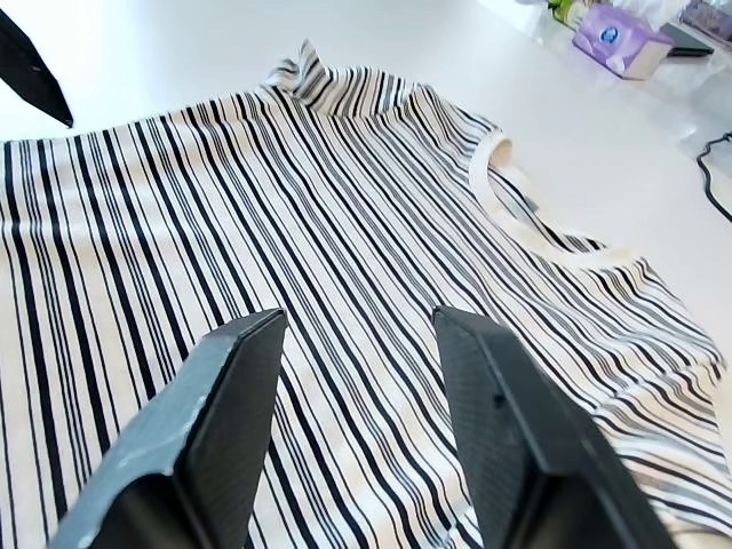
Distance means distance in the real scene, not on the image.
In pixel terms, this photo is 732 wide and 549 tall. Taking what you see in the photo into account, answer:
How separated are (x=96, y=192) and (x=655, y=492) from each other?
1.133 feet

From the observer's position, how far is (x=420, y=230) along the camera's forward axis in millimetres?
248

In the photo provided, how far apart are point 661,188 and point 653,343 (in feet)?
0.760

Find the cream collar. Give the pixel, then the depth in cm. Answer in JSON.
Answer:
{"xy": [538, 229], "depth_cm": 27.8}

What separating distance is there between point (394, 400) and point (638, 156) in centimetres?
42.9

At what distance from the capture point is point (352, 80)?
30.8 centimetres

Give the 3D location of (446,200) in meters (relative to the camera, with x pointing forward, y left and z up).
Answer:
(0.273, -0.066, 0.074)

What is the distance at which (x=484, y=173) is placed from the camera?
0.295 m

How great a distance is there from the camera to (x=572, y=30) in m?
0.641

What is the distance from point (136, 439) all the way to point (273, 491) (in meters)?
0.105

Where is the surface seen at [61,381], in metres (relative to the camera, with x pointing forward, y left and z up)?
(0.148, 0.129, -0.037)

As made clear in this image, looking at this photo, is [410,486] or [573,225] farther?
[573,225]

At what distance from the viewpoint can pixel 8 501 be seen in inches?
4.78

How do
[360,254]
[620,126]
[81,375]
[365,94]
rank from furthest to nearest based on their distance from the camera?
[620,126]
[365,94]
[360,254]
[81,375]

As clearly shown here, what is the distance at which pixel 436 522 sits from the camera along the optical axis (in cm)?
14.9

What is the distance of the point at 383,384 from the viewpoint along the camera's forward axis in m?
0.178

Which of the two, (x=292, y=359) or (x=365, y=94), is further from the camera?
(x=365, y=94)

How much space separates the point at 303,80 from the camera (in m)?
0.297
